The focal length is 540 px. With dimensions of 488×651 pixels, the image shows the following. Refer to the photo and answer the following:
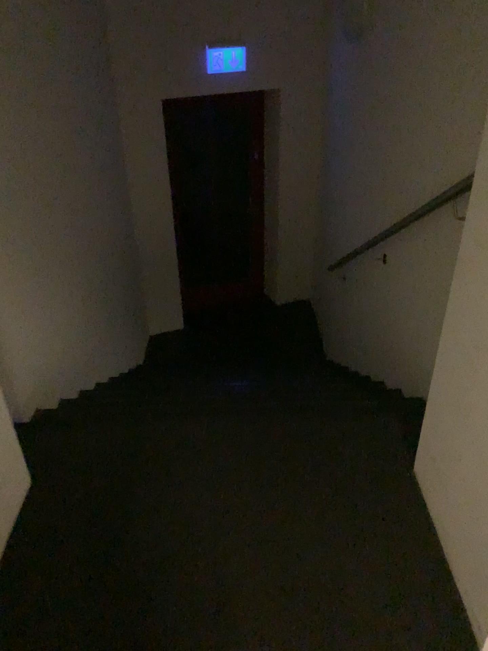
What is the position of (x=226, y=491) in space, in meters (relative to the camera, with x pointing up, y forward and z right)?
(-0.54, 1.68, -0.05)

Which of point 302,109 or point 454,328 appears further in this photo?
point 302,109

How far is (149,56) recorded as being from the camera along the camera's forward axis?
401 cm

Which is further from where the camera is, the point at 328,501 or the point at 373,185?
the point at 373,185

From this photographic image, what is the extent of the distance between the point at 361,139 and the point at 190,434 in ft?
6.97

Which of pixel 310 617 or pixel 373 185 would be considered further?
pixel 373 185

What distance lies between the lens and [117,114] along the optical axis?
4105 millimetres

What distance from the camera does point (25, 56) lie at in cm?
227

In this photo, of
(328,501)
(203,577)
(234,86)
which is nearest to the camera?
(203,577)

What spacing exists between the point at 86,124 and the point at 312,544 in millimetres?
2705

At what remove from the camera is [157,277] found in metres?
4.99

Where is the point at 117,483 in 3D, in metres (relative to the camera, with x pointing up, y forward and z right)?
(-0.53, 1.72, -0.40)

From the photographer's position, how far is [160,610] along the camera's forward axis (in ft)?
4.48

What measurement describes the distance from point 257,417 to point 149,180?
2.98m

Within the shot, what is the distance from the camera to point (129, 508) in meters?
1.63

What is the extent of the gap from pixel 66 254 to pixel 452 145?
6.08 ft

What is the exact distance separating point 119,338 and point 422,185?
2464 millimetres

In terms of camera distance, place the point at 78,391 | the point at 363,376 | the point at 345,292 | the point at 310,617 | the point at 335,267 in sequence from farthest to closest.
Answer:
the point at 335,267
the point at 345,292
the point at 363,376
the point at 78,391
the point at 310,617

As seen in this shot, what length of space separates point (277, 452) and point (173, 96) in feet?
10.8

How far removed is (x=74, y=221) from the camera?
2.87 metres

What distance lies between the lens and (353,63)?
3.32 metres

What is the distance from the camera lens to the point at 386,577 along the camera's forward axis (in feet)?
4.69

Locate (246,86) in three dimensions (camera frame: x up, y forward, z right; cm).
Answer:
(191, 445, 3)
